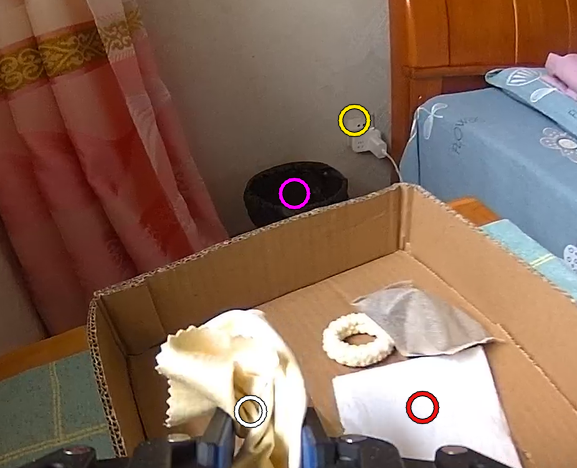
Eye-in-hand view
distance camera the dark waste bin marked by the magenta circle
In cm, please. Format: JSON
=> {"result_cm": 124.0}
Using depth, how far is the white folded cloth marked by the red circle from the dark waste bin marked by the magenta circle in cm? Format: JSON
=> {"result_cm": 101.9}
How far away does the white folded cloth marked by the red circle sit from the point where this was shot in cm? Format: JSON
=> {"result_cm": 24.3}
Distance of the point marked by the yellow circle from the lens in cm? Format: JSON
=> {"result_cm": 129.4}
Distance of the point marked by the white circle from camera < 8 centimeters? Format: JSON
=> {"result": false}
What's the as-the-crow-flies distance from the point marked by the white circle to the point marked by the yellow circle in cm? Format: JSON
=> {"result_cm": 124.4}
